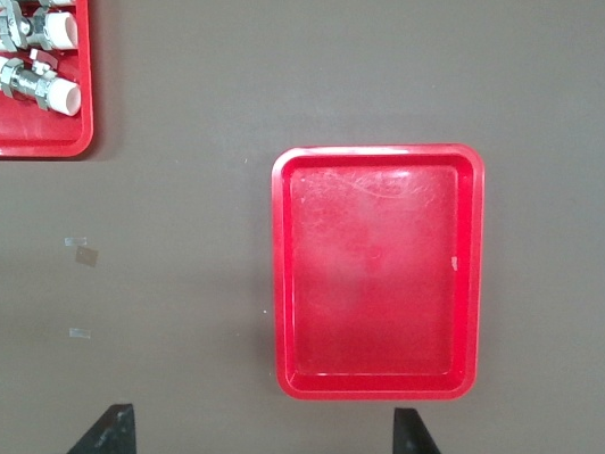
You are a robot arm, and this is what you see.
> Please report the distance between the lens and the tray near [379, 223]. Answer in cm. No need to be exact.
Looks like 58 centimeters.
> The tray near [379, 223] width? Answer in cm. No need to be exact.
Just about 26 centimeters.
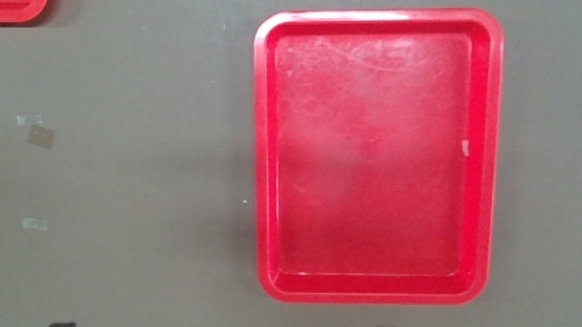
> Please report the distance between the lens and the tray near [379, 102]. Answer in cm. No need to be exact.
Looks like 57 centimeters.
